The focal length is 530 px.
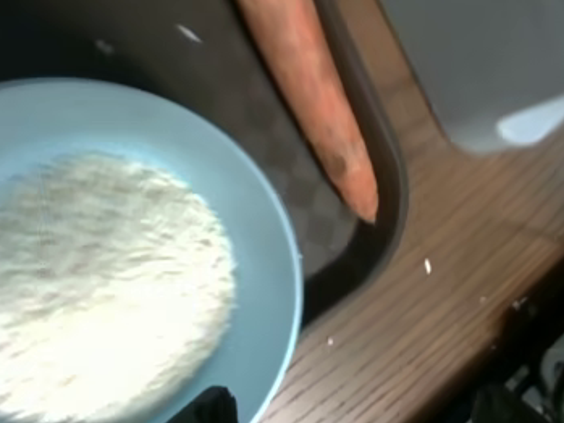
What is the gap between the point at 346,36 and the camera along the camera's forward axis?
203mm

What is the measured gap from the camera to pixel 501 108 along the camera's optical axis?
0.204 metres

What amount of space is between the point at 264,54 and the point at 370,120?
0.049 m

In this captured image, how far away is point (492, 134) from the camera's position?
22.3 cm

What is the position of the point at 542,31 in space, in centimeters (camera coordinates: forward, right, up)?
(17.0, 8.9, 6.2)

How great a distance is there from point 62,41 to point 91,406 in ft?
0.399

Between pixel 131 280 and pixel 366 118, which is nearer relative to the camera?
pixel 131 280

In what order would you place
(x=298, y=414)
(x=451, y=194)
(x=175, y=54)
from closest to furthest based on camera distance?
(x=175, y=54) → (x=298, y=414) → (x=451, y=194)

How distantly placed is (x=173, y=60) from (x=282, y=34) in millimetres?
40

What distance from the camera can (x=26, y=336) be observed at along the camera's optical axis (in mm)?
175

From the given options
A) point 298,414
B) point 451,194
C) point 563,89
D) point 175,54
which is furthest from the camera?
point 451,194

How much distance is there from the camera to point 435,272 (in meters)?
0.245

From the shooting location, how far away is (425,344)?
244 millimetres

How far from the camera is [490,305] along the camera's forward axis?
259 millimetres

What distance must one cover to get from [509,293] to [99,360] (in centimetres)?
19.8

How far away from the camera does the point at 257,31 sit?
19.3 centimetres

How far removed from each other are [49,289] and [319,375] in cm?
11.1

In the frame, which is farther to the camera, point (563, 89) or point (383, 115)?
point (383, 115)

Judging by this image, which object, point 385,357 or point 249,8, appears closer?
point 249,8

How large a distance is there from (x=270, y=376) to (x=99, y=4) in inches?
5.43

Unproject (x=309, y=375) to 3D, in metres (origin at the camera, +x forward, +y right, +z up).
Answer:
(0.223, 0.012, -0.070)

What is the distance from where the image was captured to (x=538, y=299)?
0.271 meters

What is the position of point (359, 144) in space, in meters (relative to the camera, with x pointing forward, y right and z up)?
(0.205, 0.031, 0.026)
